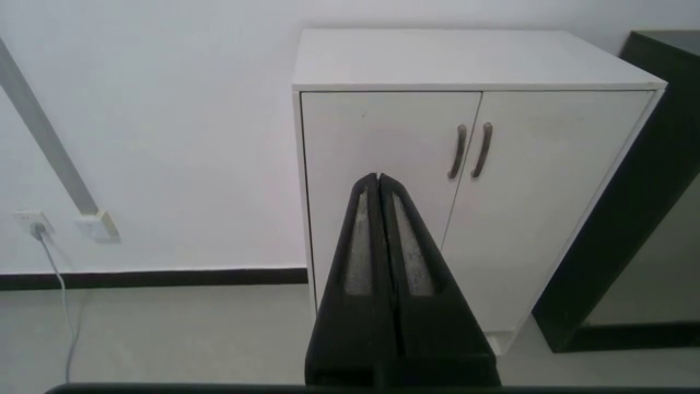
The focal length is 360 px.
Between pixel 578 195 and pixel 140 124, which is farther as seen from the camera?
pixel 140 124

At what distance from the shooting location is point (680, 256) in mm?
659

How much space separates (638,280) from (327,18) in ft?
2.457

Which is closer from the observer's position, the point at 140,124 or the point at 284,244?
the point at 140,124

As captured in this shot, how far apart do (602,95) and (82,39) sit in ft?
2.517

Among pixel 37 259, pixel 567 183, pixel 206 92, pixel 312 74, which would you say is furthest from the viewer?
pixel 37 259

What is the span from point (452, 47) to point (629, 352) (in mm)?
907

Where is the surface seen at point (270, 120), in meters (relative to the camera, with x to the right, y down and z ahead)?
(-0.149, -0.156, 0.687)

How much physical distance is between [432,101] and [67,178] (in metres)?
0.749

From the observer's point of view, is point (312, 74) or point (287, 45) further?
point (287, 45)

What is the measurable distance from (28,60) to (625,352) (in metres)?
1.407

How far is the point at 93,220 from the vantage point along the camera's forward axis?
0.799 meters

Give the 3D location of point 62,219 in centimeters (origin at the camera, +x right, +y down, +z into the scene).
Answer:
(-66.0, 3.9, 82.4)

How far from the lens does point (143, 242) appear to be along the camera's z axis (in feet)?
2.888

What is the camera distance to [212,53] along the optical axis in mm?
605

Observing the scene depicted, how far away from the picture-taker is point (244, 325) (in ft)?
2.988

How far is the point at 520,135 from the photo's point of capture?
0.457 metres

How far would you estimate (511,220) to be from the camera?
558 millimetres

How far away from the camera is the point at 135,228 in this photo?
84.9 cm

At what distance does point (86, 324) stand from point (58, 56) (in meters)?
0.662

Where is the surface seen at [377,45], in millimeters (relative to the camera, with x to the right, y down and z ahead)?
(41, -221, 505)

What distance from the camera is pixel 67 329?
35.32 inches

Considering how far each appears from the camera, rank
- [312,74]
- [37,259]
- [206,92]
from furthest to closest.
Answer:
[37,259] → [206,92] → [312,74]
